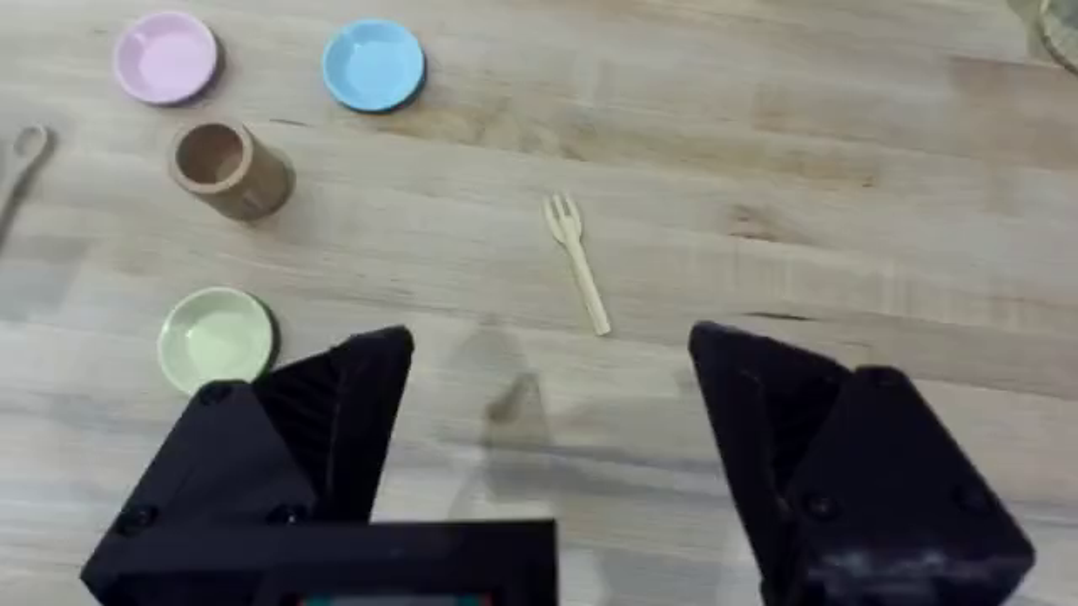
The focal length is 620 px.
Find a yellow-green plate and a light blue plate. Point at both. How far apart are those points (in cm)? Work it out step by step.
Yellow-green plate: pixel (214, 337), depth ~ 44.4 cm
Light blue plate: pixel (373, 63), depth ~ 49.0 cm
Difference across the image ~ 23.8 cm
Depth difference = 49.0 - 44.4 = 4.6 cm
Total distance = sqrt(difference across the image**2 + depth difference**2) = sqrt(23.8**2 + 4.6**2) = 24.2 cm
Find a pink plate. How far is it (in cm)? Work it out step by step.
Pixel: (165, 54)
Opposite edges: (113, 59), (221, 59)
Size in pixels = 221 - 113 = 108 px
Physical size ~ 8.3 cm
Depth = focal length * physical size / size in pixels = 620 * 8.3 / 108 = 47.6 cm
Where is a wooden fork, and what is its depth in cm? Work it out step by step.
Pixel: (575, 261)
Opposite edges: (553, 192), (609, 333)
Size in pixels = sqrt((609 - 553)**2 + (333 - 192)**2) = 152 px
Physical size ~ 11.6 cm
Depth = focal length * physical size / size in pixels = 620 * 11.6 / 152 = 47.3 cm
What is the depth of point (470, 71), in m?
0.50
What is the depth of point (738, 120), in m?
0.49
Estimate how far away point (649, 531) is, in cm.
43.0
